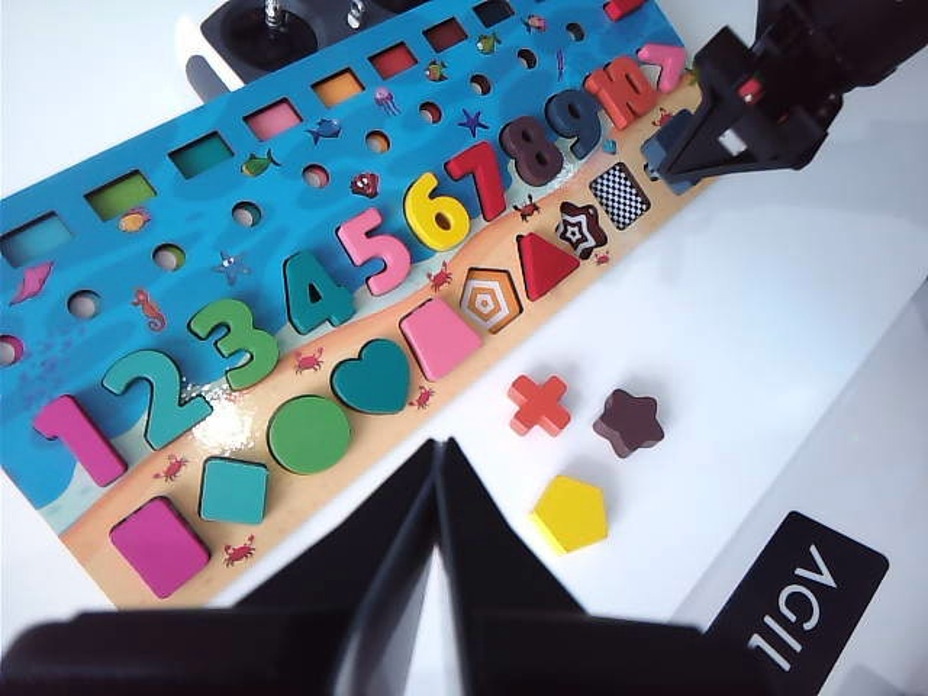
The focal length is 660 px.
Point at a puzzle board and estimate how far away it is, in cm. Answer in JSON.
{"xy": [242, 216], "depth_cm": 30.1}
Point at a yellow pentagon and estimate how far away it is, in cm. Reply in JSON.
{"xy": [569, 514], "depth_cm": 30.0}
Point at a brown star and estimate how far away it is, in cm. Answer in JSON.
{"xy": [627, 424], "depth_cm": 32.5}
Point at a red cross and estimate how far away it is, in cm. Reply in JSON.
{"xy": [540, 402], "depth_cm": 32.4}
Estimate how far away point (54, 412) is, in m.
0.256
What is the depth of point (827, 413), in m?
0.409
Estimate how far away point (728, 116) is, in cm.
24.7
